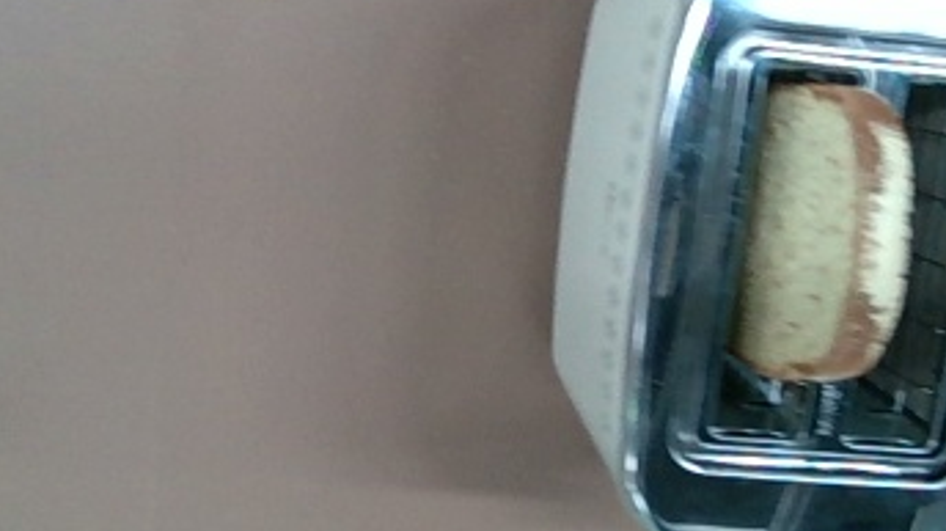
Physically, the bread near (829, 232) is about 10.1 centimetres in length.
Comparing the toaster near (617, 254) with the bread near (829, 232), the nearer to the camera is the bread.
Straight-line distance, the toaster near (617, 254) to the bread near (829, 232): 8.6 centimetres.
